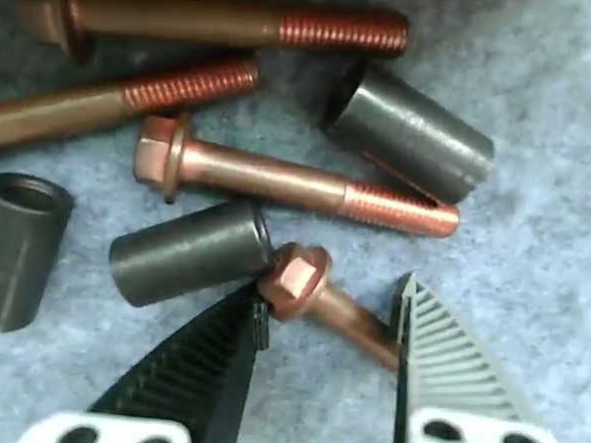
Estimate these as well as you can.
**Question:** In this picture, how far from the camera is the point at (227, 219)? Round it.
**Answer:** 9 cm

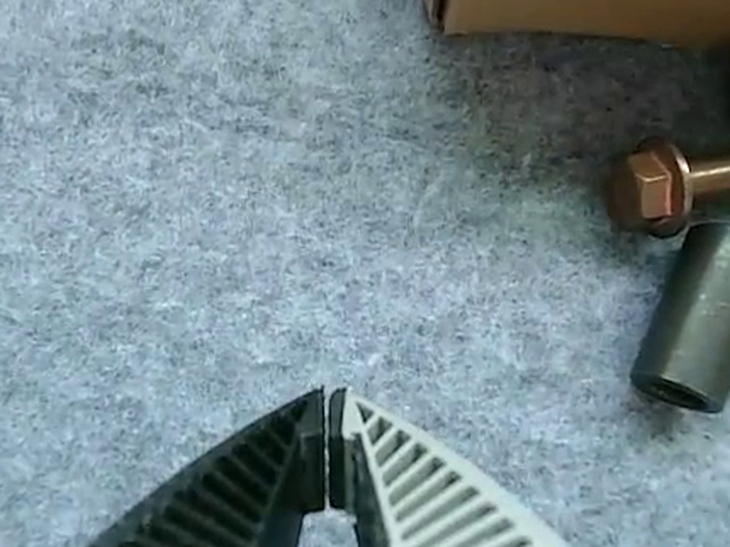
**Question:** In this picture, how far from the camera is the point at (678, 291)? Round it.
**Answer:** 14 cm

